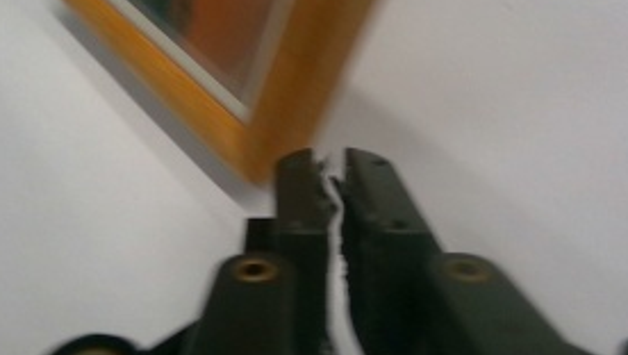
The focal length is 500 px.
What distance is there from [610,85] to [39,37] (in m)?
0.211

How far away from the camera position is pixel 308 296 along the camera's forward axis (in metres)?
0.076

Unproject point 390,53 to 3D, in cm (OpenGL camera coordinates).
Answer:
(2.7, 4.5, -17.9)

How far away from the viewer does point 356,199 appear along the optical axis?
0.085 metres

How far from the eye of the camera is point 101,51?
7.07 inches

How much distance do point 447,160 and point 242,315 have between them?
4.35 inches

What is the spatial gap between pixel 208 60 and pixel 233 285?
0.090 meters

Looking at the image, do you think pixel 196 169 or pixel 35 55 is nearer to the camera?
pixel 196 169

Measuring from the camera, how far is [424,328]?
0.073 metres

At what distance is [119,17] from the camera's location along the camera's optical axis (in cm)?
15.8

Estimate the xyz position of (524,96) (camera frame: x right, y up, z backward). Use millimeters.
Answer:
(72, 28, -172)

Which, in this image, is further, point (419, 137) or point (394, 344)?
point (419, 137)

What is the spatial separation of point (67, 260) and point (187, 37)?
0.238ft

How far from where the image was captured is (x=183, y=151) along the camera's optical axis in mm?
154

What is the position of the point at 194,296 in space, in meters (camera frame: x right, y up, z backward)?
(-0.032, -0.032, -0.132)

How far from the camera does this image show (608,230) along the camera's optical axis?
0.148 meters

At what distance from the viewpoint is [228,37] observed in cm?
13.3

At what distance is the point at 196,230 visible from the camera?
14.1cm

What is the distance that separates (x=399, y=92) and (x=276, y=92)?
0.196ft

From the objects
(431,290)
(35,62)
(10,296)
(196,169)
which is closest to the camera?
(431,290)

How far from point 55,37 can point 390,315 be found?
171 millimetres

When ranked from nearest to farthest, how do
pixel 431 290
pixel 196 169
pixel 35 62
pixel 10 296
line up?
pixel 431 290
pixel 10 296
pixel 196 169
pixel 35 62

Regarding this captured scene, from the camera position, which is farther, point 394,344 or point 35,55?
point 35,55
